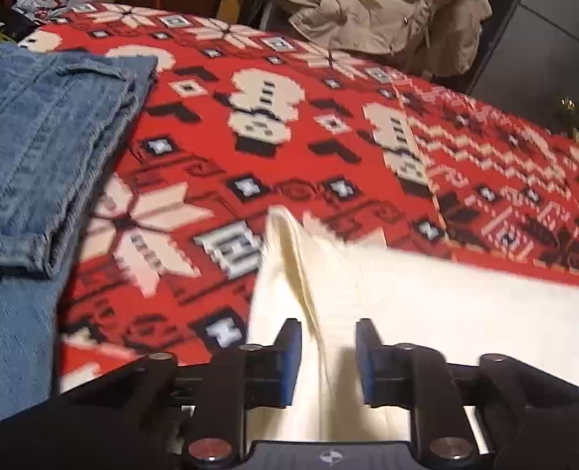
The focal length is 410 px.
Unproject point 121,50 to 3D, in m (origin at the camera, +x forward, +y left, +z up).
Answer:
(0.352, 0.169, 0.180)

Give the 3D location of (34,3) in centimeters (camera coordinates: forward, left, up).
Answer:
(136.8, 118.6, 103.0)

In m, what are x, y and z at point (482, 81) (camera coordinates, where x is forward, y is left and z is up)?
(1.432, -0.762, 0.623)

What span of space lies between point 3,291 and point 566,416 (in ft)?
0.623

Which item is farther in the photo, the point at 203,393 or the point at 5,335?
the point at 5,335

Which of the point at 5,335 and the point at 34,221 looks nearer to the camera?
the point at 5,335

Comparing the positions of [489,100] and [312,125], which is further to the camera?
[489,100]

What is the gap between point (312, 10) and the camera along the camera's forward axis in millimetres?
854

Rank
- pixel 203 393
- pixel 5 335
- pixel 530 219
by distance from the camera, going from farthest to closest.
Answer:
pixel 530 219
pixel 5 335
pixel 203 393

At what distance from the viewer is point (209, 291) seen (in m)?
0.200

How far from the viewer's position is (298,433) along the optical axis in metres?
0.149

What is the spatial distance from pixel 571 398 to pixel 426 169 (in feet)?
0.974

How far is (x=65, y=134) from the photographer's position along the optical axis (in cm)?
20.6

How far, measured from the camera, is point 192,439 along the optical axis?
0.064m

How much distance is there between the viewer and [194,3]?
146.6cm

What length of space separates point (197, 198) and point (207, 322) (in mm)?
84

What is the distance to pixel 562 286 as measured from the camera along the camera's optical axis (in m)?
0.268

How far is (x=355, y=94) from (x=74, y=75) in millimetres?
276

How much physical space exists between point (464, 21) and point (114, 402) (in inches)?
44.05

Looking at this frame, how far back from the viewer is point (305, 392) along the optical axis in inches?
6.33

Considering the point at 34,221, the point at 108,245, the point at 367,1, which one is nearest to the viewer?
the point at 34,221

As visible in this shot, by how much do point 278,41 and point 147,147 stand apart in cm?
27.1

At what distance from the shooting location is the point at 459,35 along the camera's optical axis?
0.988m
